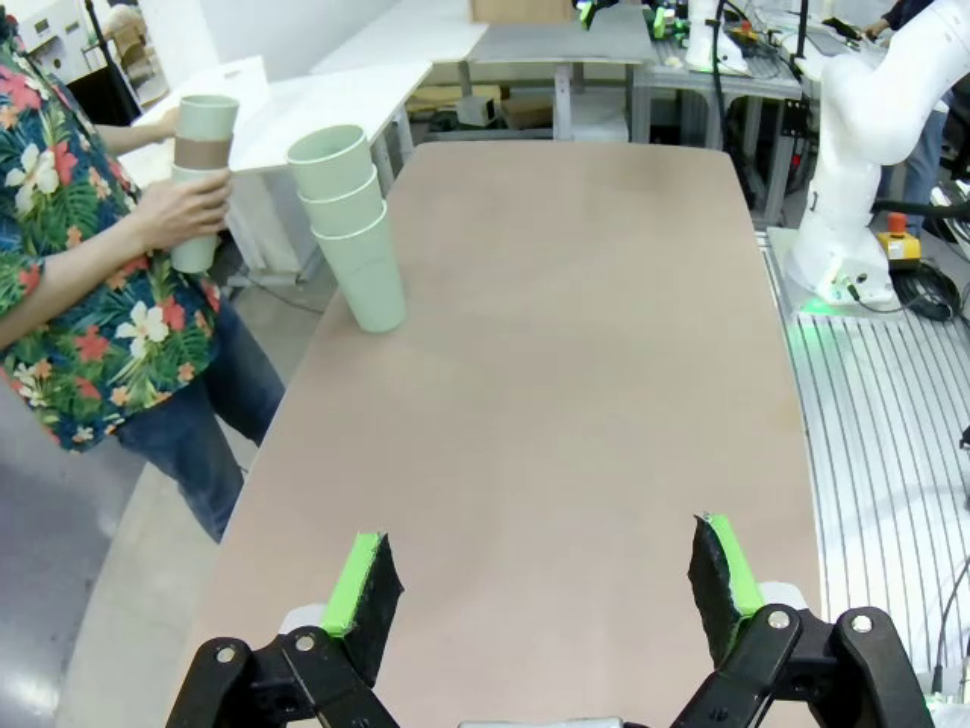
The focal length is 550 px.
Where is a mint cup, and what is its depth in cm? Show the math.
Pixel: (341, 216)
Edge pixels: (311, 220), (379, 192)
Size in pixels = √((379 − 311)² + (220 − 192)²) = 74 px
Actual size ≈ 7.9 cm
Distance from the camera = focal length × actual size ÷ size in pixels = 550 × 7.9 ÷ 74 = 58.7 cm
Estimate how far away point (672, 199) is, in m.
0.829
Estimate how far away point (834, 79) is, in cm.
62.9
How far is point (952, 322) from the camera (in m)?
0.782
